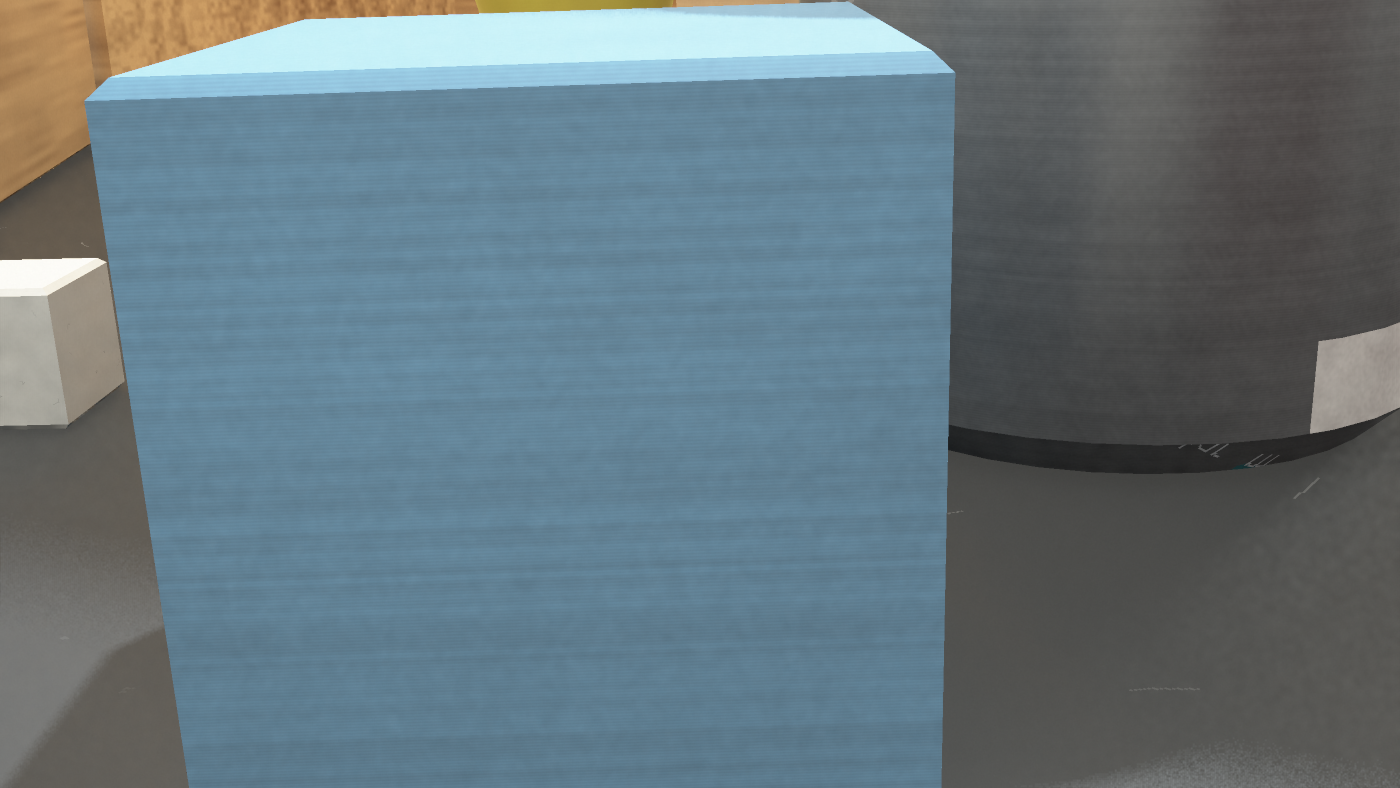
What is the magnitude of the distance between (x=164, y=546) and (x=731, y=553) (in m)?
0.043

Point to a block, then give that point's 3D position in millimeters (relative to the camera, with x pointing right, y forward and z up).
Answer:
(543,395), at (-11, 111, 0)

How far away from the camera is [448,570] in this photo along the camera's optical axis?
0.377 ft

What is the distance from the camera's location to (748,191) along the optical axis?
0.106 metres

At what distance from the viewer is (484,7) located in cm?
52.5

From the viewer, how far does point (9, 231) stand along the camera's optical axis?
14.48 inches

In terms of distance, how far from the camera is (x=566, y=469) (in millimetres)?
113

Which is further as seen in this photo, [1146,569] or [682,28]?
[1146,569]

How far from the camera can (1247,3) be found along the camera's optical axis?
0.168 metres

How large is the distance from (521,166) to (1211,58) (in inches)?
3.80

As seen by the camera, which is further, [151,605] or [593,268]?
[151,605]

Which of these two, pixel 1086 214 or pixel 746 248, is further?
pixel 1086 214

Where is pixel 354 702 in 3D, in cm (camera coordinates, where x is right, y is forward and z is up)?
(-2.7, 11.8, -2.4)

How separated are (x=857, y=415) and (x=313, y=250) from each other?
41 millimetres

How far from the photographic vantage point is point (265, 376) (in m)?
0.110

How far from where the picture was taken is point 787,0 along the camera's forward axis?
15.06 inches

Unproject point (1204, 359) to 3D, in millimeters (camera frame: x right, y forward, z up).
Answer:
(60, 180, 4)
